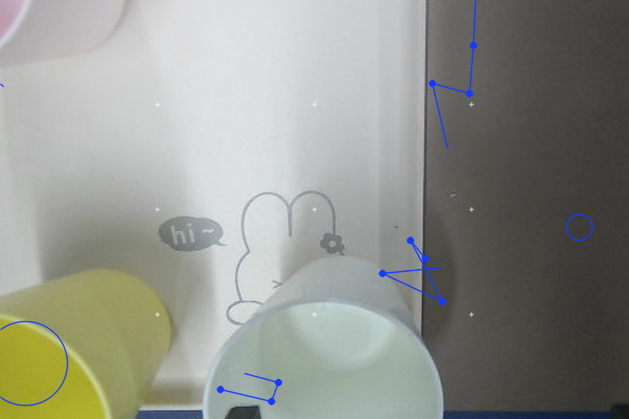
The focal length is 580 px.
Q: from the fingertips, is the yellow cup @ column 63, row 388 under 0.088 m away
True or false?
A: false
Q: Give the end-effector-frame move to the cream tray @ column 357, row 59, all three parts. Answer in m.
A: left 0.03 m, up 0.11 m, forward 0.10 m
